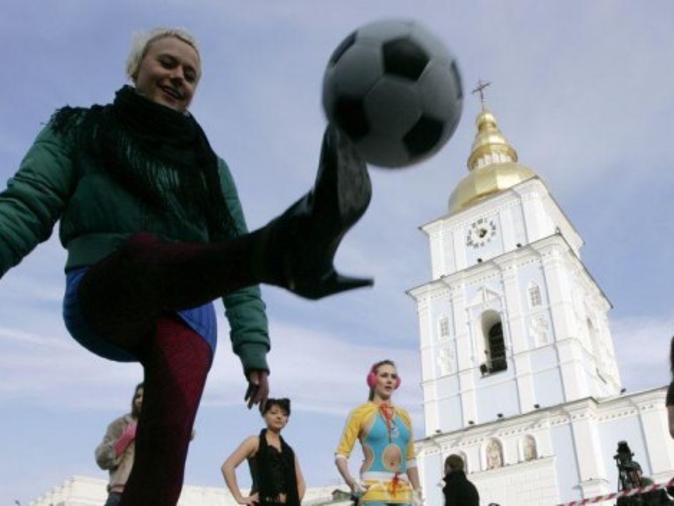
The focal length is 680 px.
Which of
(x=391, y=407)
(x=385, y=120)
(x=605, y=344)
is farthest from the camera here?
(x=605, y=344)

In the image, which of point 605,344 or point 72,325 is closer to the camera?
point 72,325

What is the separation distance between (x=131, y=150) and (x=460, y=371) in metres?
29.7

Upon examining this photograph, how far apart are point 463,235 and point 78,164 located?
109 ft

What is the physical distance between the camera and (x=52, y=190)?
6.27 feet

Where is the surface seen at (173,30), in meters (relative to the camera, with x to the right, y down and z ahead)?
(-0.55, -0.75, 2.28)

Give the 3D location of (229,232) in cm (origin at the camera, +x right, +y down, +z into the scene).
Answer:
(-36, -7, 226)

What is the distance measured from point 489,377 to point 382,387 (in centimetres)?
2525

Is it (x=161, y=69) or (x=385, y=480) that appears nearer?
(x=161, y=69)

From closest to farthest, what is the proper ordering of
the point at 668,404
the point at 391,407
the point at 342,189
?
the point at 342,189 → the point at 668,404 → the point at 391,407

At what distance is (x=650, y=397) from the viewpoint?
2685 centimetres

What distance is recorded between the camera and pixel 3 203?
1797mm

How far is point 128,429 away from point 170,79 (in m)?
3.93

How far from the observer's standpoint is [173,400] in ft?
5.69

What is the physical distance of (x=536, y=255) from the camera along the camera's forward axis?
31.4 metres

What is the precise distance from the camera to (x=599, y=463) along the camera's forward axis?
2604cm

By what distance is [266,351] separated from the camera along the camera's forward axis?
7.62ft

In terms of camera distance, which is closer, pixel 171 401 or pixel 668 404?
pixel 171 401

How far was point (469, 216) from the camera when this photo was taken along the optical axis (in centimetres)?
3459

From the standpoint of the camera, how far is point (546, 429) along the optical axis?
27.3 metres

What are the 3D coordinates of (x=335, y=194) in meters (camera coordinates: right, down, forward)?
(0.00, -0.11, 1.30)

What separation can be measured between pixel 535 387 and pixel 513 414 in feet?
4.86

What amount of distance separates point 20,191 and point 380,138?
39.2 inches
